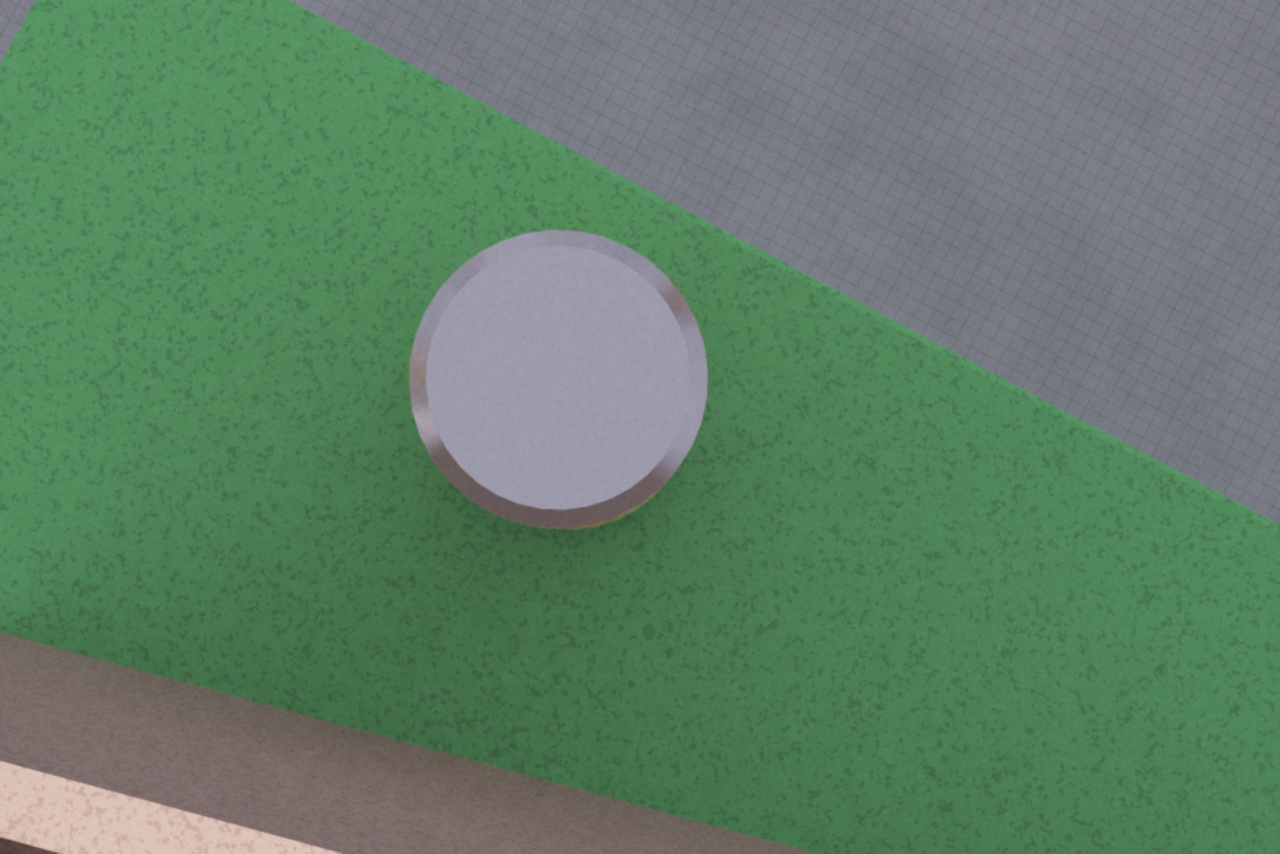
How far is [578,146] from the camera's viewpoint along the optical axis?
133.4 centimetres

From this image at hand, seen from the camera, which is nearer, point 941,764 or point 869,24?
point 941,764

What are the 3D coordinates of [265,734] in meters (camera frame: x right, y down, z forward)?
(-0.089, 0.073, 0.605)

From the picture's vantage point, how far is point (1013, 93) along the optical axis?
4.385 ft

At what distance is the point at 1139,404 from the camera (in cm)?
133.0

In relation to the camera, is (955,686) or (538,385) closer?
(538,385)

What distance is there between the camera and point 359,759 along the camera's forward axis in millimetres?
606

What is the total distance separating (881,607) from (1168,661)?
0.255 ft

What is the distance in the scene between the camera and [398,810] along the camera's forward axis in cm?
53.3

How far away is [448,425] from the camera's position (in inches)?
21.87

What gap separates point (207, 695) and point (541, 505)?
14.6cm

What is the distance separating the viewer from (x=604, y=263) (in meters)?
0.557

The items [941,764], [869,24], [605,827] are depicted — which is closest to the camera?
[605,827]

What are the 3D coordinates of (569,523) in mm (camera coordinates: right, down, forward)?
(-16, 21, 558)

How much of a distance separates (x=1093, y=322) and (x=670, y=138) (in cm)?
24.2

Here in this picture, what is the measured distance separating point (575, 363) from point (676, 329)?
23 mm

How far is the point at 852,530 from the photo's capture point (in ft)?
2.222

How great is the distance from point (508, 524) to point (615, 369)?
0.130 metres

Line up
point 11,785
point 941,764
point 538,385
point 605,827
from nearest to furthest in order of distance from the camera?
point 11,785 < point 538,385 < point 605,827 < point 941,764

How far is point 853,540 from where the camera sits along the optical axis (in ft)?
2.222

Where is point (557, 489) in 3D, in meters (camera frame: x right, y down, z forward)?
(-0.018, 0.014, 0.555)

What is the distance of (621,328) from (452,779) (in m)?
0.130
